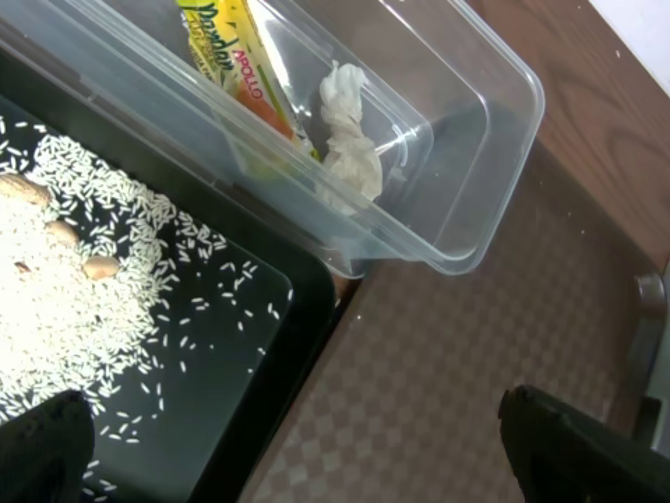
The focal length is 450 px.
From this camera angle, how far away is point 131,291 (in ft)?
0.830

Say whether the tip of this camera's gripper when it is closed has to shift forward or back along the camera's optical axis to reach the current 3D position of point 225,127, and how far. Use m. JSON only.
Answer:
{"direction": "forward", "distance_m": 0.101}

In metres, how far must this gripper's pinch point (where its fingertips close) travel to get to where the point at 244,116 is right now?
0.135

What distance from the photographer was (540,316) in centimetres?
40.5

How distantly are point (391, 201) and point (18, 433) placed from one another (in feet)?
0.939

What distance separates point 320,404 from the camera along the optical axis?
0.990 ft

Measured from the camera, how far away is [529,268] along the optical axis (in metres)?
0.403

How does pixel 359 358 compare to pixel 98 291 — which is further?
pixel 359 358

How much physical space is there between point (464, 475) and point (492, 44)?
0.301 m

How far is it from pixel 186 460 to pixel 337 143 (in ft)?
0.705

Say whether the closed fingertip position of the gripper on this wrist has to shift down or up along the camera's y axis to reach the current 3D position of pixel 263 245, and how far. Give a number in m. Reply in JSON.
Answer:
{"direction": "up", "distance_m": 0.038}

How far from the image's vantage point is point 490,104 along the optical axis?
11.30 inches

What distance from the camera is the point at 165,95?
20.7 centimetres

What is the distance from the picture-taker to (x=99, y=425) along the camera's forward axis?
0.788 ft

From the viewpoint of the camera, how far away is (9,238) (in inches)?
8.88

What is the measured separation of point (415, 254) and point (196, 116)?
0.415 ft

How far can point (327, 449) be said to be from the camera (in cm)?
30.2

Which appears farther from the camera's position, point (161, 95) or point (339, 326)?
point (339, 326)

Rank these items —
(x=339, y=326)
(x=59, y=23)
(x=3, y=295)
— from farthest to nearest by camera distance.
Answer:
(x=339, y=326), (x=3, y=295), (x=59, y=23)

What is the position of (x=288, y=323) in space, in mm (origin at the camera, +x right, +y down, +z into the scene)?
(-31, 47, 295)

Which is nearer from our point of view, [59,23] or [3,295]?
[59,23]

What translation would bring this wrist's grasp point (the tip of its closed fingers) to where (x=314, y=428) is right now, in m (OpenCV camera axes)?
(-0.004, 0.083, 0.204)

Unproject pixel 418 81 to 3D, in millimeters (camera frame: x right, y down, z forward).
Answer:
(55, -114, 310)

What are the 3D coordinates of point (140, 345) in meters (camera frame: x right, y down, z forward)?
(-0.113, 0.055, 0.253)

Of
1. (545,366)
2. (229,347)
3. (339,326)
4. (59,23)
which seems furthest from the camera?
(545,366)

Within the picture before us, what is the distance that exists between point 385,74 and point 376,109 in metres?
0.025
